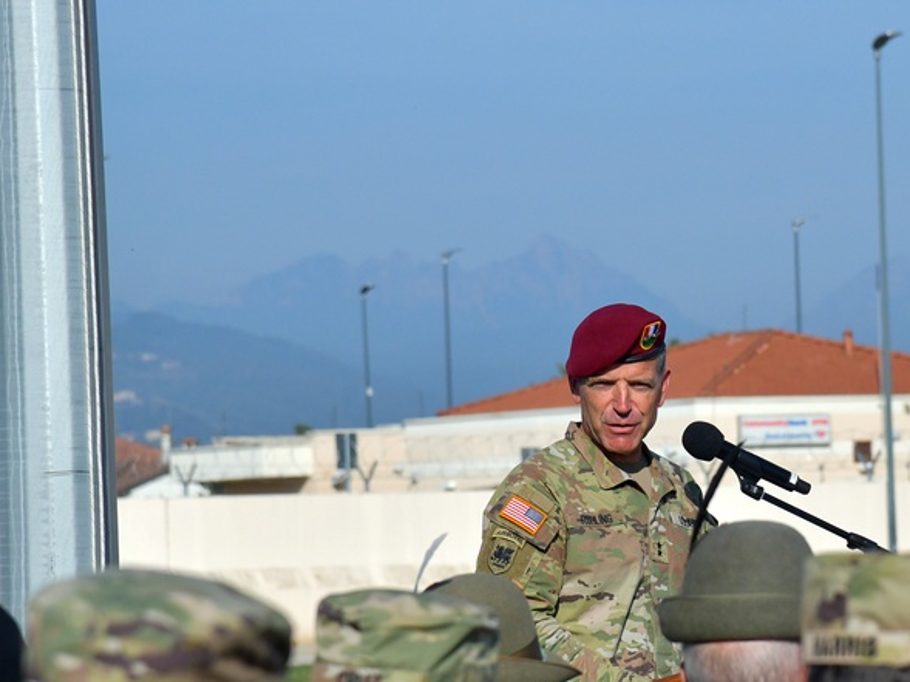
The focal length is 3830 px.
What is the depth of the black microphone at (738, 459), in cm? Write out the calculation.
Edge pixels: (688, 424), (804, 494)
Actual span parallel to the image plane ≈ 35.5 cm
Apparent span = √((804 - 688)² + (494 - 424)²) = 135 px
Distance = focal length × actual span / apparent span = 3830 × 35.5 / 135 = 1007.1 cm
